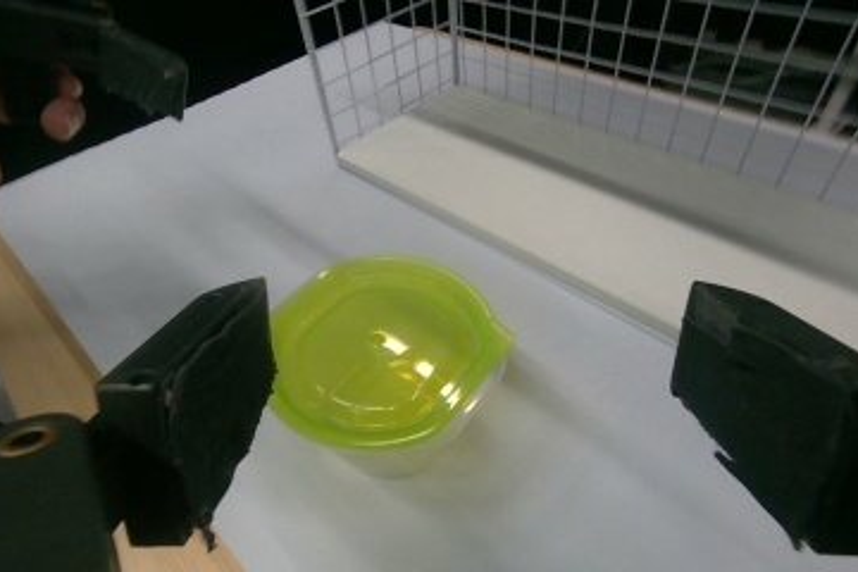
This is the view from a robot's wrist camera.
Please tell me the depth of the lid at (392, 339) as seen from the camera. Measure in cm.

24.0 centimeters.

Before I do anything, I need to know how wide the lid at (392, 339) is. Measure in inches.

It measures about 3.9 inches.

